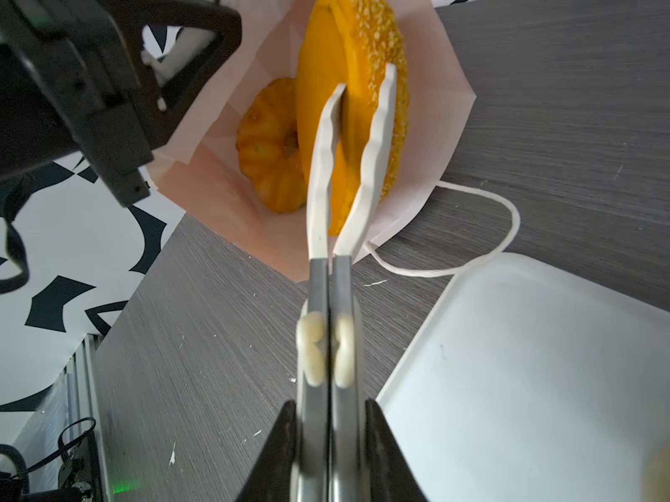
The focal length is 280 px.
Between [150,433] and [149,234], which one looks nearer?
[150,433]

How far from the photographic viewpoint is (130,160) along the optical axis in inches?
4.70

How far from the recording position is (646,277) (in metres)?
0.169

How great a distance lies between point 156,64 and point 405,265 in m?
0.216

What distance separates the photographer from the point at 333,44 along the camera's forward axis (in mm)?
141

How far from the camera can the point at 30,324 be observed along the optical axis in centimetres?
49.2

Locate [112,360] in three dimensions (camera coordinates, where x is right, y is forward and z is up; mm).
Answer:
(-373, 465, -172)

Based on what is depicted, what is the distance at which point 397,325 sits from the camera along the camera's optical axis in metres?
0.235

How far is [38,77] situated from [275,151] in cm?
23.3

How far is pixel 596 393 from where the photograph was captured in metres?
0.159

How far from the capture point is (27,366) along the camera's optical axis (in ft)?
1.666

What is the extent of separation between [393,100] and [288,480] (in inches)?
5.13

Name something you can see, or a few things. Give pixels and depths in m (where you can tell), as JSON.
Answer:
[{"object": "flat white tray", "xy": [556, 369], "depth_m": 0.171}, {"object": "golden twisted ring", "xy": [268, 152]}]

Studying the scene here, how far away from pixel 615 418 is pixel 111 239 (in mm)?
694

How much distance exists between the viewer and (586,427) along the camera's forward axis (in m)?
0.156

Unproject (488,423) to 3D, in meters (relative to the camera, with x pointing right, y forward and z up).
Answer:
(0.096, 0.178, -0.102)

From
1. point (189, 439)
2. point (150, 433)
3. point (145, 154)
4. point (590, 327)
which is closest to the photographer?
point (145, 154)

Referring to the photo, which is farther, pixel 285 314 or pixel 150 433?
pixel 150 433
